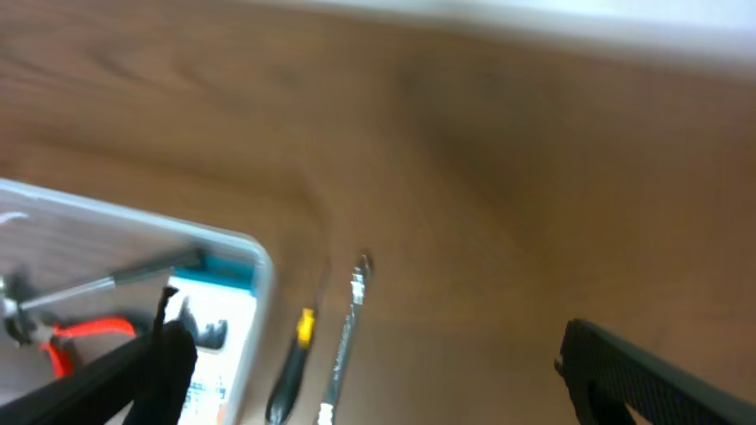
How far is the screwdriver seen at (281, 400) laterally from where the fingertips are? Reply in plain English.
Seen from the wrist camera, the screwdriver seen at (281, 400) is offset from the fingertips by 3.2in to the left.
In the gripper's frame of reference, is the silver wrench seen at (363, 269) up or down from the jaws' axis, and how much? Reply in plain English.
The gripper's vertical error to the silver wrench seen at (363, 269), expressed in its own frame, is 5.3in down.
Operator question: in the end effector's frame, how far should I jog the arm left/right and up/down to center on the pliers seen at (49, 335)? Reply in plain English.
In gripper coordinates, pointing the fingers straight at the pliers seen at (49, 335) calls for a shift of 11.7in to the left and 6.9in down.
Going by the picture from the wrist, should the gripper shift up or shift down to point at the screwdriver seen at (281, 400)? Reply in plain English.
To aim directly at the screwdriver seen at (281, 400), the end effector must shift, in its own camera frame, down.
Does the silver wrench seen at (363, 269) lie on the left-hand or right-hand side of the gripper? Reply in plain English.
The lateral correction needed for the silver wrench seen at (363, 269) is to the left.
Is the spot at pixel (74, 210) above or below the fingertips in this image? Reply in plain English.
In the image, the spot at pixel (74, 210) is above the fingertips.
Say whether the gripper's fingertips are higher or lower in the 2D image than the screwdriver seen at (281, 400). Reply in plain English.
In the 2D image, the gripper's fingertips appear higher than the screwdriver seen at (281, 400).
